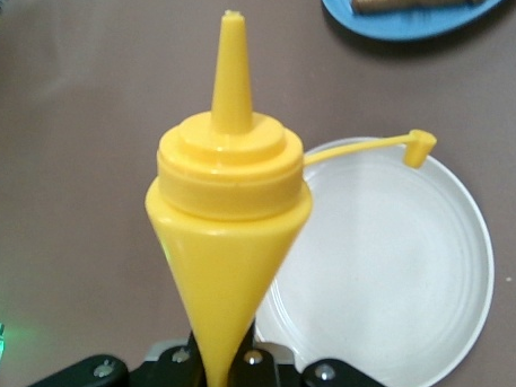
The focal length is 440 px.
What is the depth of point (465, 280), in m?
0.298
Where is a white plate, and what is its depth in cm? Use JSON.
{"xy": [383, 286], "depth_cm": 33.1}
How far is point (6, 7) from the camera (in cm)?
74.7
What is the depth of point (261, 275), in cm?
10.5
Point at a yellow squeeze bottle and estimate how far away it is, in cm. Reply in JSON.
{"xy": [229, 198], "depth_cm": 9.8}
